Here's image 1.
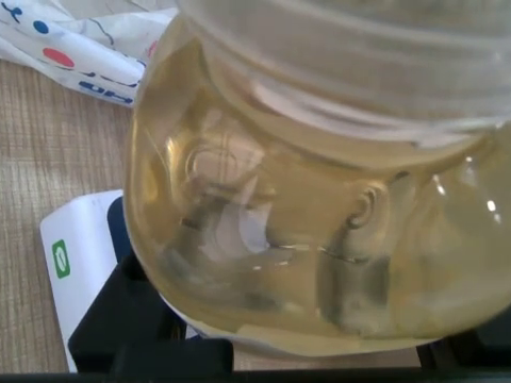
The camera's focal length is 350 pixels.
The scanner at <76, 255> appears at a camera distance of 15.8 cm.
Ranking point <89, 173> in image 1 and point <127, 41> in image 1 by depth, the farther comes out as point <127, 41> in image 1.
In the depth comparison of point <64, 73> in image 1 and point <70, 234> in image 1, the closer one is point <70, 234> in image 1.
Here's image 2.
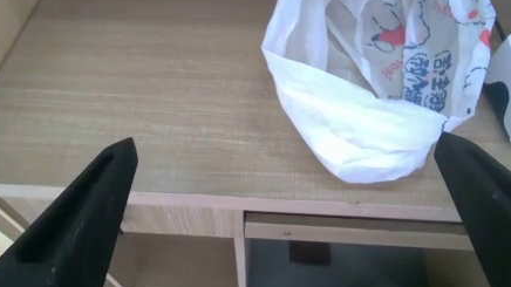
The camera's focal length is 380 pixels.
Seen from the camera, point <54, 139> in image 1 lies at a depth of 20.7 cm.
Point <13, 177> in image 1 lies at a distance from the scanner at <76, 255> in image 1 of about 6.8 cm.
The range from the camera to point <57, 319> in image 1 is 18.0 cm.
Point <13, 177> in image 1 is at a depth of 18.7 cm.
